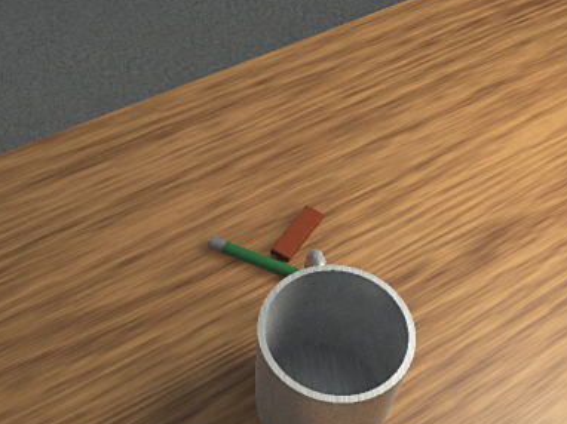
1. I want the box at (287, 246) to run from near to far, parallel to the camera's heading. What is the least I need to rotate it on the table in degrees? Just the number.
28
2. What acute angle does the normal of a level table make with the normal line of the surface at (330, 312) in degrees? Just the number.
89
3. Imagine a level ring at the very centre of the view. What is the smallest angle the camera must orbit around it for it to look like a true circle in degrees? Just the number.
39
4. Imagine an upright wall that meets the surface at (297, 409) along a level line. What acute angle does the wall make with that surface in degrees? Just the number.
1
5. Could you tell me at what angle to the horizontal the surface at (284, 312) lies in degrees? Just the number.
89
